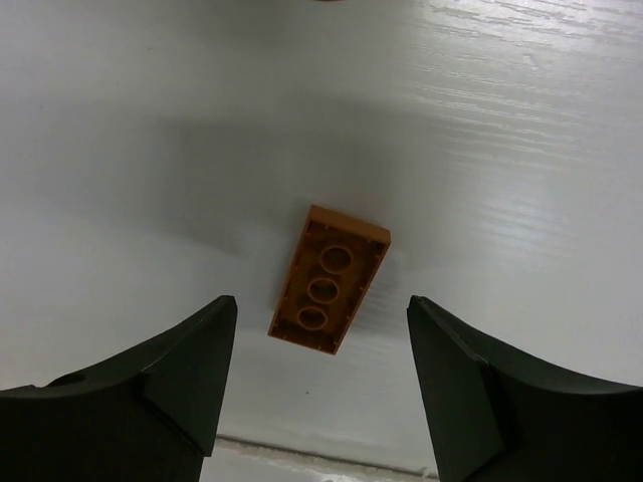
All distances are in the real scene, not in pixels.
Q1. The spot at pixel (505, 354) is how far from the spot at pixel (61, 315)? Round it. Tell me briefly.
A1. Straight line: 21 centimetres.

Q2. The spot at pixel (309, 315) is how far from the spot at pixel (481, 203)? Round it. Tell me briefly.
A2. Straight line: 8 centimetres.

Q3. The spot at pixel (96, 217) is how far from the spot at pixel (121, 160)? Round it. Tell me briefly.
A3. Straight line: 3 centimetres.

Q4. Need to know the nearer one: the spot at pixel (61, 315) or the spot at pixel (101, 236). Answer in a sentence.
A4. It looks like the spot at pixel (101, 236) is nearer.

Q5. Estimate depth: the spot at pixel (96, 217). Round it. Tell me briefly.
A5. Approximately 16 centimetres.

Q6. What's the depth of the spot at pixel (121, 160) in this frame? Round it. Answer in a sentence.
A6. I'd estimate 15 centimetres.

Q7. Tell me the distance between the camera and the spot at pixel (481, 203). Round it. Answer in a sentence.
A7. I'd estimate 14 centimetres.

